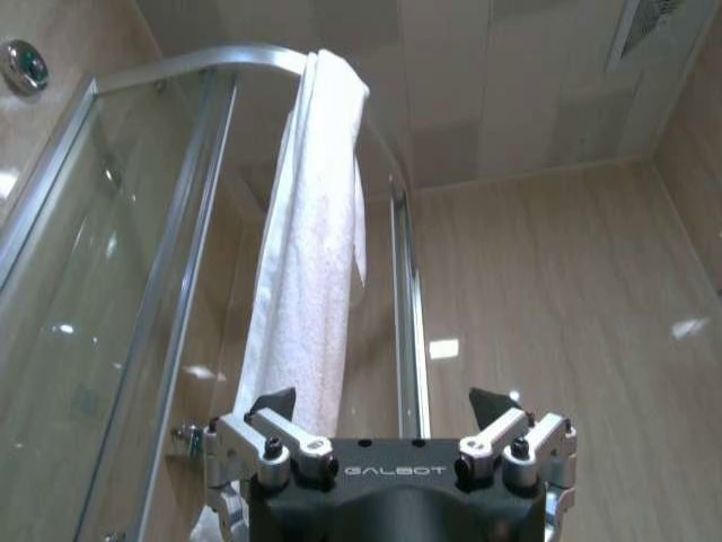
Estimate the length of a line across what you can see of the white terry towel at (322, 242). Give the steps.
Real size ≈ 21.0 cm
Edge pixels: (264, 232), (364, 250)
Apparent size = √((364 - 264)² + (250 - 232)²) = 102 px
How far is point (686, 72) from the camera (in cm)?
145.5
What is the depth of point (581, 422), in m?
1.216
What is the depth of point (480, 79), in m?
1.443
